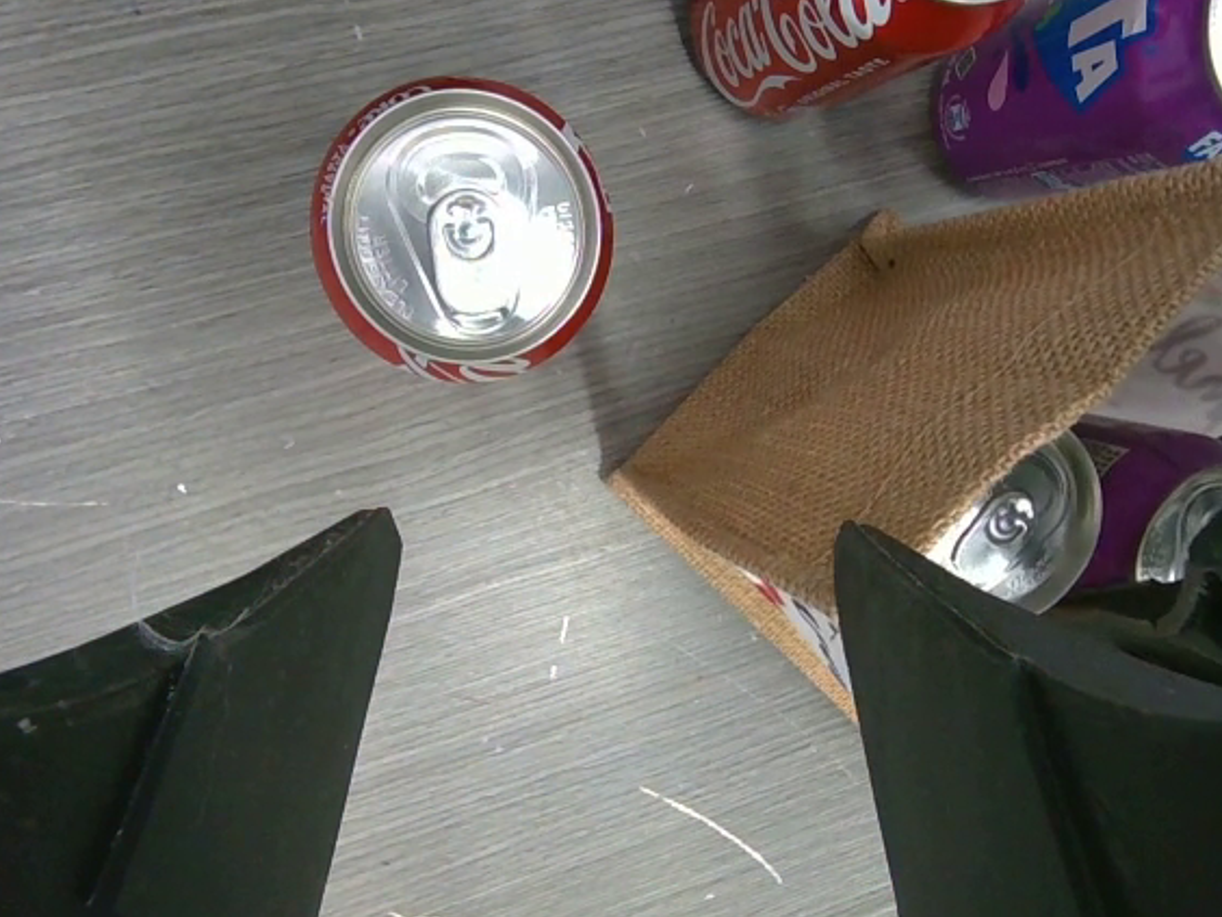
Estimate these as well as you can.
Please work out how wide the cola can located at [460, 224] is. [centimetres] Probably around 6.0 centimetres.
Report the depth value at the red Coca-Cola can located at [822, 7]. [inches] Close to 7.8 inches.
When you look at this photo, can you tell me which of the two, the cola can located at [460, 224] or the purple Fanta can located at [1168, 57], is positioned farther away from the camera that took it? Farther: the purple Fanta can
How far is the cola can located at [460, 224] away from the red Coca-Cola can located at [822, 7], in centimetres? roughly 10.2 centimetres
